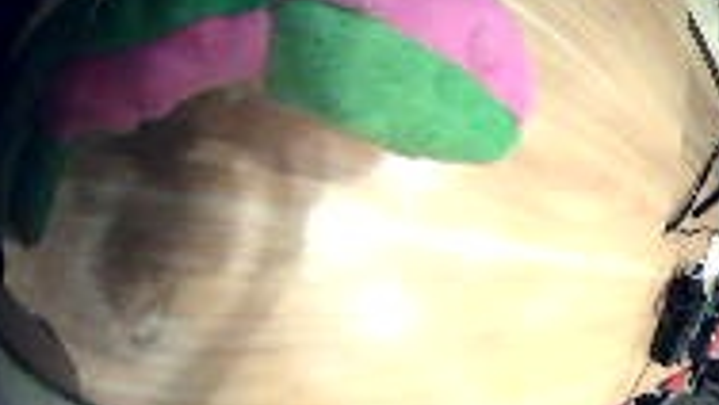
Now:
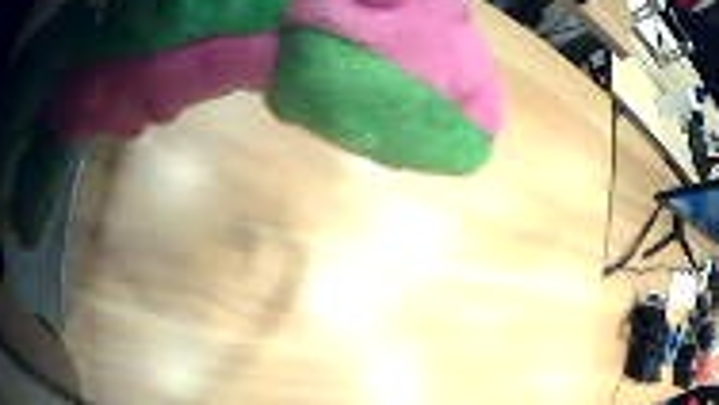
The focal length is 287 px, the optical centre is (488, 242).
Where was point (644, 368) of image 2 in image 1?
[673, 351]
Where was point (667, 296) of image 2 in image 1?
[705, 265]
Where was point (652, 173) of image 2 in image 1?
[713, 113]
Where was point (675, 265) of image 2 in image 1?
[715, 227]
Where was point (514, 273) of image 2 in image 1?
[554, 243]
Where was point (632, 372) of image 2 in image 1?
[660, 354]
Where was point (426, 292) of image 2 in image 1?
[386, 290]
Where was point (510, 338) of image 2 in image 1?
[535, 347]
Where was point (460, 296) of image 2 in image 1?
[457, 291]
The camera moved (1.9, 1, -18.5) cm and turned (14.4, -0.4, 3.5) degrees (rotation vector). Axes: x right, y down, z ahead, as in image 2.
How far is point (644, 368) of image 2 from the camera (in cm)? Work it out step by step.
Same point in image 1: (673, 351)
Lens distortion: too large to triangulate
Depth by eye ≈ 60.6 cm
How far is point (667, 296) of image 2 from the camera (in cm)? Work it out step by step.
Same point in image 1: (705, 265)
Lens distortion: too large to triangulate
Depth by eye ≈ 78.8 cm
